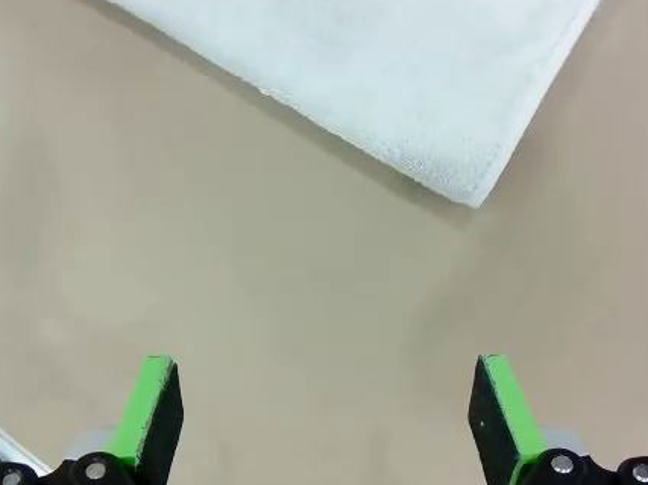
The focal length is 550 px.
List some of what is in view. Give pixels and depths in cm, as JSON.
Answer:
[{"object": "cream towel", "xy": [305, 0], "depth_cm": 27.7}]

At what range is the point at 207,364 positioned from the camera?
0.33 meters

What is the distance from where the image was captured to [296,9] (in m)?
0.28

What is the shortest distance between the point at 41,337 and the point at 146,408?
274mm

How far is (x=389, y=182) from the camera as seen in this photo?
11.46 inches

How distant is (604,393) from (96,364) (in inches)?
12.76

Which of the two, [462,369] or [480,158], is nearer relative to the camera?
[480,158]

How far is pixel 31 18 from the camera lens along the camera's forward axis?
0.977 ft

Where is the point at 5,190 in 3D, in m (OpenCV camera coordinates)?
(-0.211, -0.034, 0.322)

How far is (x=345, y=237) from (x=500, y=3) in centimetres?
15.4

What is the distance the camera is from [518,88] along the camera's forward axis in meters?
0.27

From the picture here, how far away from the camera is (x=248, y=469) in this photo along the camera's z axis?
13.27 inches

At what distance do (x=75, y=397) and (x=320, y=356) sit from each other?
0.586 feet

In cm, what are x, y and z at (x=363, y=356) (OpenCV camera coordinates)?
(2.3, 6.6, 31.1)

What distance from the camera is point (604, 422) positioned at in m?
0.30

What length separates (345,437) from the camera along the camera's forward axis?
0.32 meters

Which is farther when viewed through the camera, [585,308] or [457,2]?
[585,308]

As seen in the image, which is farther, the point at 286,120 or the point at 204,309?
the point at 204,309
